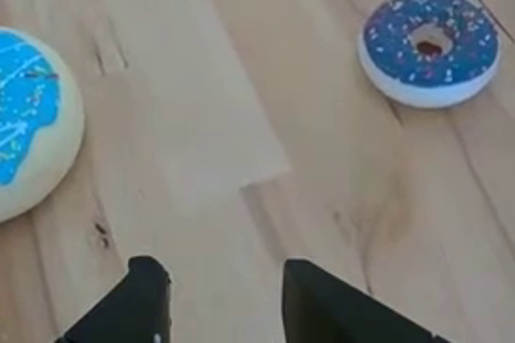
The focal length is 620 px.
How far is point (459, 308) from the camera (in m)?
0.19
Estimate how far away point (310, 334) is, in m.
0.09
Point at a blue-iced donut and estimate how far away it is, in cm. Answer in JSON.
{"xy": [427, 42], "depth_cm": 22.6}
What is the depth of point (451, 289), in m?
0.19
